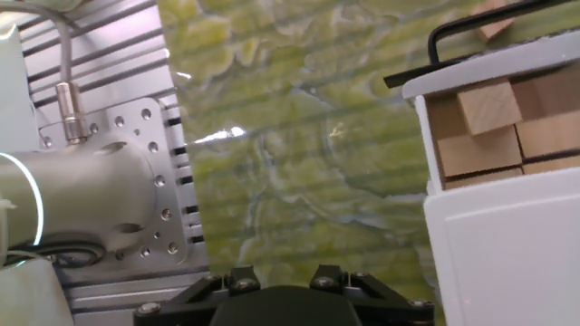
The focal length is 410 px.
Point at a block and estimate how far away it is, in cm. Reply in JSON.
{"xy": [488, 102], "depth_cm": 25.4}
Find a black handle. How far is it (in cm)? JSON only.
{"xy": [482, 22], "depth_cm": 27.4}
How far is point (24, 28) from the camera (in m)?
0.618
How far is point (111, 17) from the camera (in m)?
0.566
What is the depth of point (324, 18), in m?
0.470
